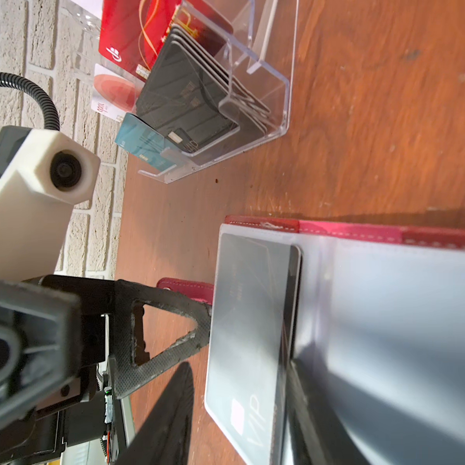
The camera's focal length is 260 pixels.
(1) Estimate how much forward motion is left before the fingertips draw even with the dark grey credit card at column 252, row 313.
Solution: 2.4 cm.
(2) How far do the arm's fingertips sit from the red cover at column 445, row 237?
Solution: 7.7 cm.
